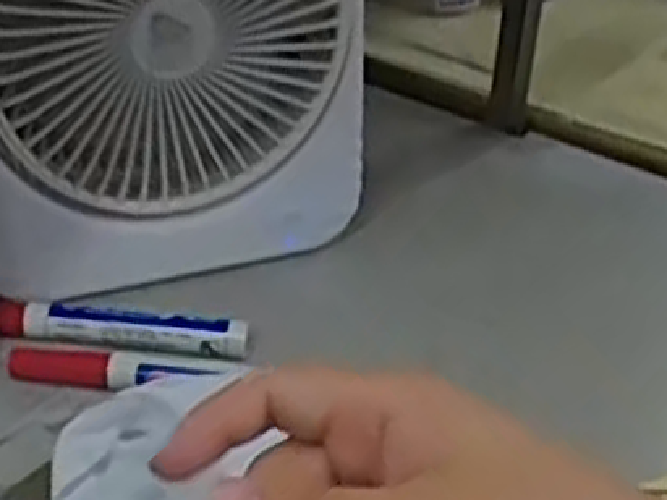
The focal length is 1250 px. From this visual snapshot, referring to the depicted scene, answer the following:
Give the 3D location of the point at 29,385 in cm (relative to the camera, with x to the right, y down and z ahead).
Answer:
(-12.7, 5.7, 52.3)

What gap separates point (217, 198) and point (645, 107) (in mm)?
362

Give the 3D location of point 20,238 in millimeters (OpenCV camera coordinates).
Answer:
(-140, -5, 558)

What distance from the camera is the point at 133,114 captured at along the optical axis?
55.3 centimetres

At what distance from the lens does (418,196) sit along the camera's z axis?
684 mm

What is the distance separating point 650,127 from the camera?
813mm

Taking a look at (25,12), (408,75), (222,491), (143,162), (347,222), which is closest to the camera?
(222,491)

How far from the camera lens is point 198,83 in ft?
1.816

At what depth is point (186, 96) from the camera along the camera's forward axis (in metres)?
0.555

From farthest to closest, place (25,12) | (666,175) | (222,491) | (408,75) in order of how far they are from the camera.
(408,75)
(666,175)
(25,12)
(222,491)

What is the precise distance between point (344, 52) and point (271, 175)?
6.7 centimetres

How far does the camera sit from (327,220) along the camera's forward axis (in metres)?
0.620

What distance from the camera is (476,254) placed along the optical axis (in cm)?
67.1

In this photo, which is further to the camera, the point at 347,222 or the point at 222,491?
the point at 347,222

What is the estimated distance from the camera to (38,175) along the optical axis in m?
0.549

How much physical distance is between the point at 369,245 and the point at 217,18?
0.180m

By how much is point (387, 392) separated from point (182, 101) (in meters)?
0.249

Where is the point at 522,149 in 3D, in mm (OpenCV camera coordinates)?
(111, -59, 736)

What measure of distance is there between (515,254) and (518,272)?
0.55 inches

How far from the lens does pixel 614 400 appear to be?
57.7 cm

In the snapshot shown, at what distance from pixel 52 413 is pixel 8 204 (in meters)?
0.099

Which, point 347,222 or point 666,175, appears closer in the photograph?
point 347,222

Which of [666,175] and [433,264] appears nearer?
[433,264]
